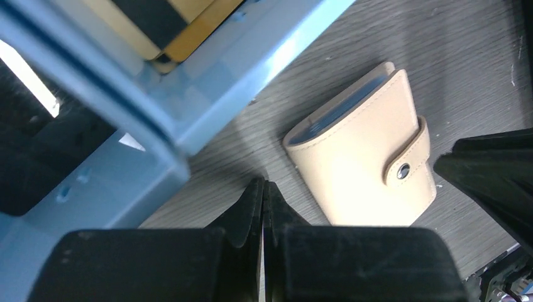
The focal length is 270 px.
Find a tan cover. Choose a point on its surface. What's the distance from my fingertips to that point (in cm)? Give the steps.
Where the fingertips would meet: at (260, 185), depth ≈ 14.9 cm
Tan cover: at (350, 160), depth ≈ 14.1 cm
Ahead = object depth - fingertip depth = 14.1 - 14.9 = -0.8 cm
Right of the fingertips ≈ 4.7 cm
Down from the fingertips ≈ -1.4 cm
Straight-line distance = √(ahead² + right² + down²) = √((-0.8)² + 4.7² + (-1.4)²) = 5.0 cm
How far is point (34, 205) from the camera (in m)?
0.112
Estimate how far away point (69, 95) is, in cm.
10.3
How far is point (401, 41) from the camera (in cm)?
15.3
